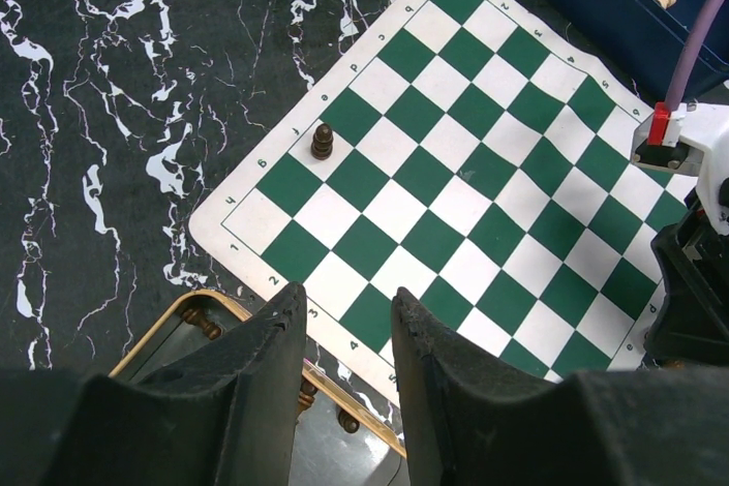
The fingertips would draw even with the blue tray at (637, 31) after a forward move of 28cm.
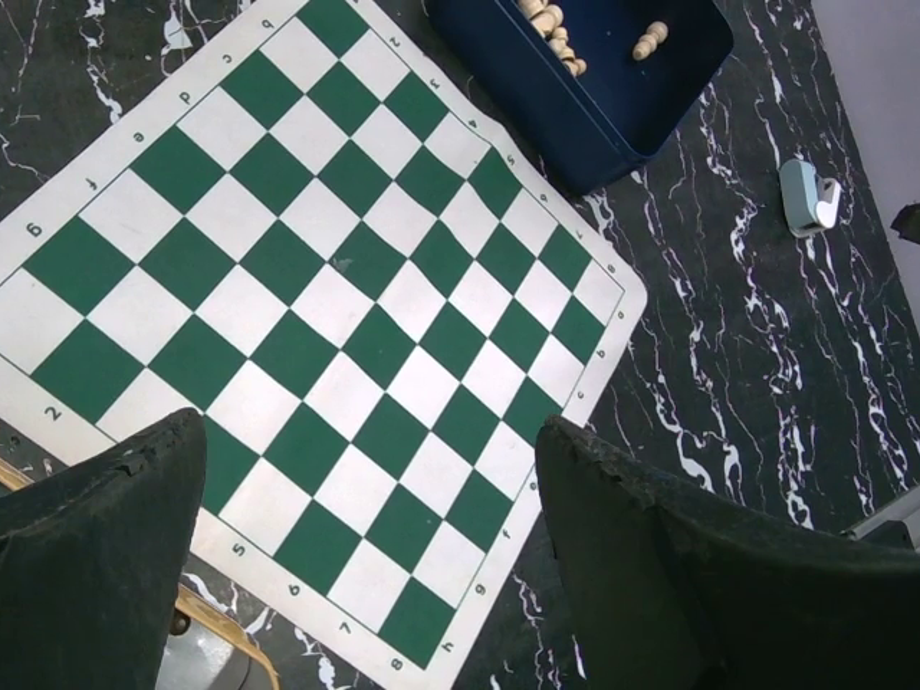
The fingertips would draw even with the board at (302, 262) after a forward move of 18cm.
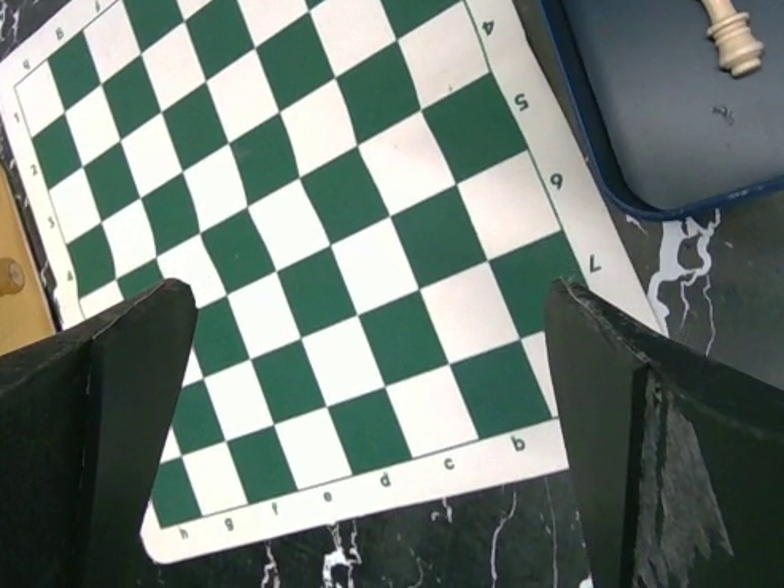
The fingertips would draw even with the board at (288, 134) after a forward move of 17cm.
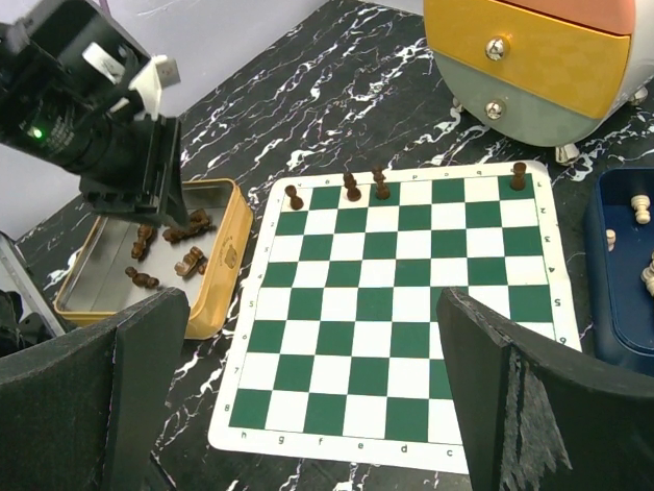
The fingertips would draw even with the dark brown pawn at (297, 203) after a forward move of 32cm.
